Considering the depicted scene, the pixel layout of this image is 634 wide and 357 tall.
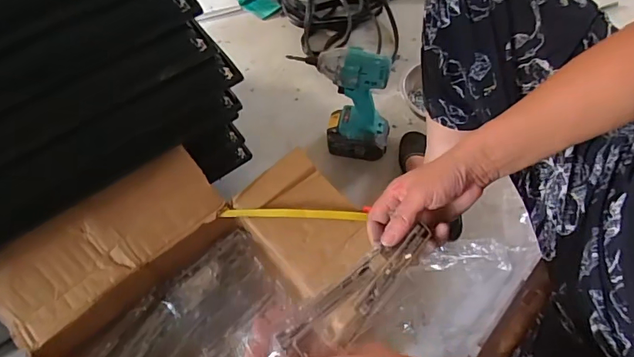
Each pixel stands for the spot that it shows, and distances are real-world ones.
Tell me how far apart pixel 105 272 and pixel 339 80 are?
480 mm

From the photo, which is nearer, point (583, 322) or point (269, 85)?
point (583, 322)

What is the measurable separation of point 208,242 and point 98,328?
21.9 centimetres

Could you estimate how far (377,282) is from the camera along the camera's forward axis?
427 mm

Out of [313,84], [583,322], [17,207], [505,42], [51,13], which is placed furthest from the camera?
[313,84]

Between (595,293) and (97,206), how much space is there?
654 mm

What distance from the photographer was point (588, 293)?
396mm

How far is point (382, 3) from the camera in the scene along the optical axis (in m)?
1.19

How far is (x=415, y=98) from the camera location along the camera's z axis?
1019 mm

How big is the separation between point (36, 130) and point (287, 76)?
64.8 centimetres

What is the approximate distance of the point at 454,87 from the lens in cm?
63.7

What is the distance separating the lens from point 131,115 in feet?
1.95

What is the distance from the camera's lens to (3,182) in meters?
0.55

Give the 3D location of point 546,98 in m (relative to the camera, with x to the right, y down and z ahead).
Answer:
(0.226, -0.079, 0.434)

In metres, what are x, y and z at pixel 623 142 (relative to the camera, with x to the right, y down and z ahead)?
(0.310, -0.036, 0.449)

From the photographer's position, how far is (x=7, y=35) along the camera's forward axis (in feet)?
1.47

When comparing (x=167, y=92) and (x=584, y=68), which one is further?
(x=167, y=92)

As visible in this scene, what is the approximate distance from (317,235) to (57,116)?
0.39 metres

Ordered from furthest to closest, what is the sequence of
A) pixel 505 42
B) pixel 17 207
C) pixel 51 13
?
1. pixel 17 207
2. pixel 505 42
3. pixel 51 13

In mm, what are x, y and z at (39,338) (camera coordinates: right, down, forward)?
(-393, 225, 657)

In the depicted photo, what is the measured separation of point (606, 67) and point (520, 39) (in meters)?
0.12

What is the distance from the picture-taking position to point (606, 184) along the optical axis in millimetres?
426
